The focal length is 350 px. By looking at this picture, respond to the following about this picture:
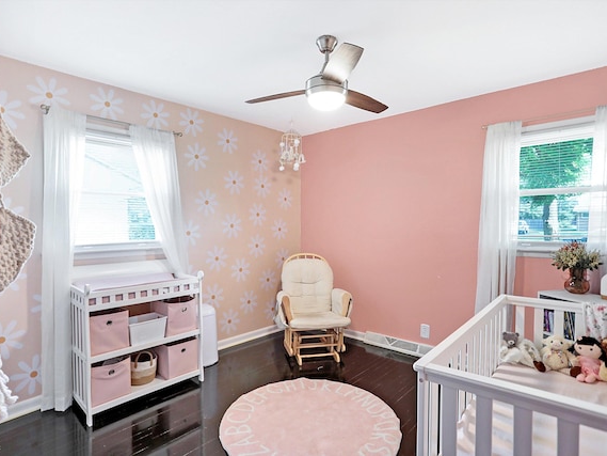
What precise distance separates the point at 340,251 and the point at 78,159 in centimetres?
261

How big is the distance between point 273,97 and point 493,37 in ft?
4.34

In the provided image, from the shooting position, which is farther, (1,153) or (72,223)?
(72,223)

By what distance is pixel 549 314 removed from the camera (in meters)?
2.40

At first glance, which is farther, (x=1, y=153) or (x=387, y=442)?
(x=387, y=442)

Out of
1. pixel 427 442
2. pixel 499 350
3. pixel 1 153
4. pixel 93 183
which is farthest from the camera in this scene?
pixel 93 183

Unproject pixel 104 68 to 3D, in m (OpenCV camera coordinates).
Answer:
(-1.38, -1.10, 2.46)

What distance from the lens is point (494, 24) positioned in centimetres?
189

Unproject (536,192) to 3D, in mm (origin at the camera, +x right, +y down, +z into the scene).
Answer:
(1816, -275, 2723)

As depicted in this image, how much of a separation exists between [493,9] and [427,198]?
5.71ft

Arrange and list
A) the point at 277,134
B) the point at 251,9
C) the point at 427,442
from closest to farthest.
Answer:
the point at 427,442, the point at 251,9, the point at 277,134

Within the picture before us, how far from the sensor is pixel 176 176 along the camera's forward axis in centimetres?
305

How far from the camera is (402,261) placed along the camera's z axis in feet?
11.4

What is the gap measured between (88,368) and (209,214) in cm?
162

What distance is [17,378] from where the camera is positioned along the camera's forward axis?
2375mm

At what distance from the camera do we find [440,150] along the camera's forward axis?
3.18 meters

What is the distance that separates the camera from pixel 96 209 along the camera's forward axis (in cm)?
275

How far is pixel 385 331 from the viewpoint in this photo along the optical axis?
360cm

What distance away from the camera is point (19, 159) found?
73 cm

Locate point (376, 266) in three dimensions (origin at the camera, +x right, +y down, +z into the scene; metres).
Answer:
(0.76, 0.40, 3.68)

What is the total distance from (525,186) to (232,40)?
243 centimetres

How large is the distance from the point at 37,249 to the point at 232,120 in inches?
80.1

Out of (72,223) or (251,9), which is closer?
(251,9)
